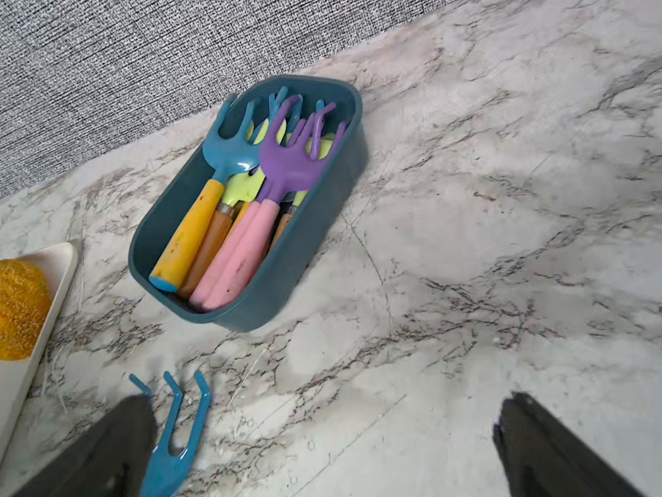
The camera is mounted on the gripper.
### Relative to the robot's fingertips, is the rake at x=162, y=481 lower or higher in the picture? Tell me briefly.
In the picture, the rake at x=162, y=481 appears lower than the robot's fingertips.

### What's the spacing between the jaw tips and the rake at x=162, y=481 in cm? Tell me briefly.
Roughly 26.9 centimetres.

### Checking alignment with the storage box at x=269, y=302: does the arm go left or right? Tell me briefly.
The answer is left.

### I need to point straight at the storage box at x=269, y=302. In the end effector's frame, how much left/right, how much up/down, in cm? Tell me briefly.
Shift 4.7 centimetres left and 10.6 centimetres down.

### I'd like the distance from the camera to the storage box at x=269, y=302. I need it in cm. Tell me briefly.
About 29.6 centimetres from the camera.

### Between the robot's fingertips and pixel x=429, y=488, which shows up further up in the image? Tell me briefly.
The robot's fingertips are further up in the image.

